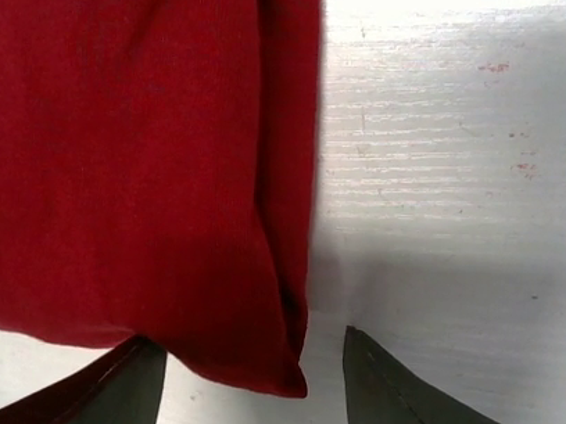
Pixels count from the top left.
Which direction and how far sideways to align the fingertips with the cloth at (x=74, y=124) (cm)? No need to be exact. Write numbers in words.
Left five centimetres
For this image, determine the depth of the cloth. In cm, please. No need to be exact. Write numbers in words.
Fourteen centimetres
